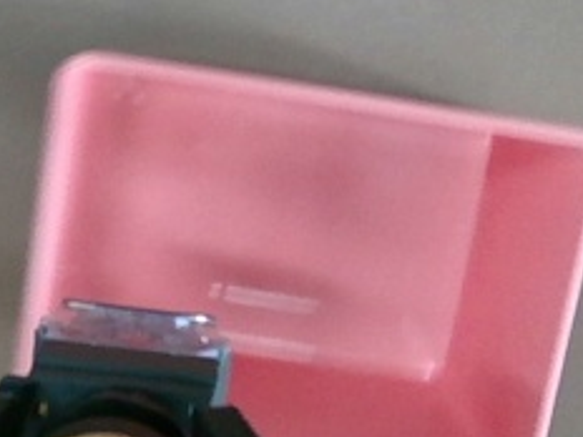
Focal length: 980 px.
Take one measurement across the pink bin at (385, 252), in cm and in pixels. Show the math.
True size ≈ 14.7 cm
Opposite edges: (34, 243), (566, 333)
Size in pixels = √((566 − 34)² + (333 − 243)²) = 540 px
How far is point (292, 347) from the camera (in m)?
0.333
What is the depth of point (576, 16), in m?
0.315
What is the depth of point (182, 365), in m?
0.159
